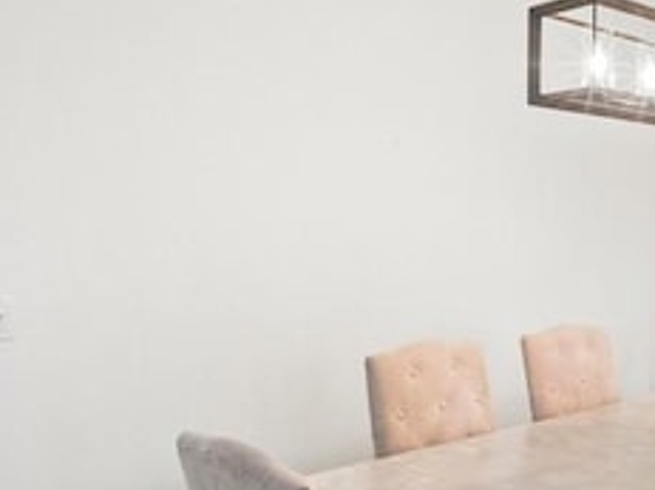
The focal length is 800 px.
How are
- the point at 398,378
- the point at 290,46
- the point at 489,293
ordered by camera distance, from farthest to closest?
the point at 489,293 → the point at 290,46 → the point at 398,378

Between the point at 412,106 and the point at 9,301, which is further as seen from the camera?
the point at 412,106

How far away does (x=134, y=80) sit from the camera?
2715 mm

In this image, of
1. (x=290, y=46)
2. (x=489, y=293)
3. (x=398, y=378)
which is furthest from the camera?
(x=489, y=293)

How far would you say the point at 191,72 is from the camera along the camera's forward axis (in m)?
2.80

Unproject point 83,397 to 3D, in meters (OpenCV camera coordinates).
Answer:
(-0.67, 0.45, 2.67)

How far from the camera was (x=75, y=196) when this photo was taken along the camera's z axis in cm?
264

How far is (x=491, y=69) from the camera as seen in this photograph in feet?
11.5

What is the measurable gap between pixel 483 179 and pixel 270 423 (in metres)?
1.36

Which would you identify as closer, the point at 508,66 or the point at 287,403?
the point at 287,403

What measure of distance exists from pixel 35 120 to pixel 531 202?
6.67ft

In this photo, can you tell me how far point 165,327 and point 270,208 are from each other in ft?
1.70

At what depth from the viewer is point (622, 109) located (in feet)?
6.31

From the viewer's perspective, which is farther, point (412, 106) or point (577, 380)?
point (412, 106)

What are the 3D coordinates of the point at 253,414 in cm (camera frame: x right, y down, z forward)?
(-22, 58, 293)

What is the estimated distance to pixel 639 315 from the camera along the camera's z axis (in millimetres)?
3985

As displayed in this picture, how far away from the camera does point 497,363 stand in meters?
3.55

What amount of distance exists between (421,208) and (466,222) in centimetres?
26

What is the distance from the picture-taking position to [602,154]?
3.90 meters

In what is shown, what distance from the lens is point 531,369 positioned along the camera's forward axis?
2646 mm

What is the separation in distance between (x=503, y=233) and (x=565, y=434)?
1431 mm

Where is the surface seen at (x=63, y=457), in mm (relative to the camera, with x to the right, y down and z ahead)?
(-710, 614, 2643)

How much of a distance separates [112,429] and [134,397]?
106 millimetres
